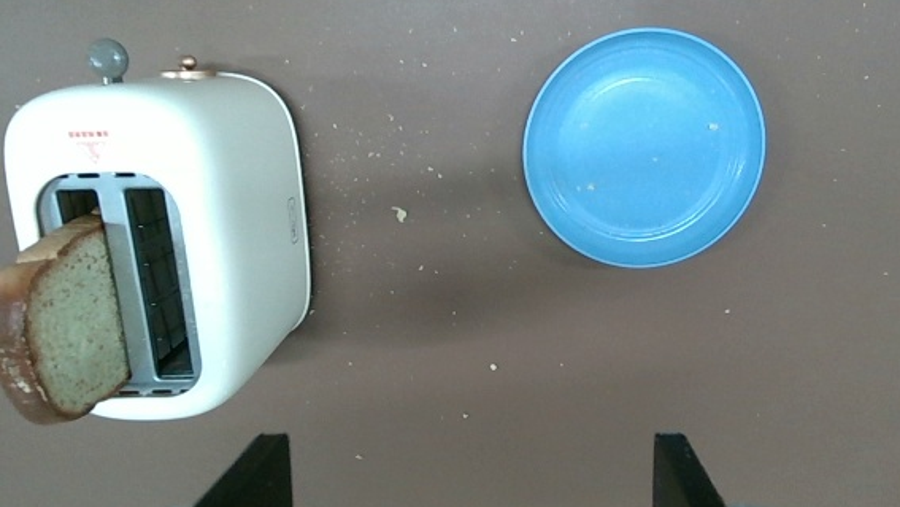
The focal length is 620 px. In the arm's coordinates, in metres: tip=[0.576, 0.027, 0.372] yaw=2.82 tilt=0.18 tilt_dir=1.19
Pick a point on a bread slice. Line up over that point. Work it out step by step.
Bread slice: pixel (61, 329)
Where the gripper would land: (505, 166)
Offset right in the image ≈ -0.246 m
Offset up in the image ≈ -0.046 m
Image right, in the arm's axes = (cos(yaw), sin(yaw)) = (cos(2.82), sin(2.82)) = (-0.949, 0.316)
Image up, in the arm's axes = (-sin(yaw), cos(yaw)) = (-0.316, -0.949)
Move = offset right * image right + offset up * image up = -0.246 * (-0.949, 0.316) + (-0.046) * (-0.316, -0.949) = (0.248, -0.034) m
New position = tip + move = (0.576, 0.027) + (0.248, -0.034) = (0.824, -0.007) m
Length of the move = sqrt(0.248^2 + (-0.034)^2) = 0.250 m
Lined up before moving (within 0.02 m)? 0.250 >= 0.02, so no
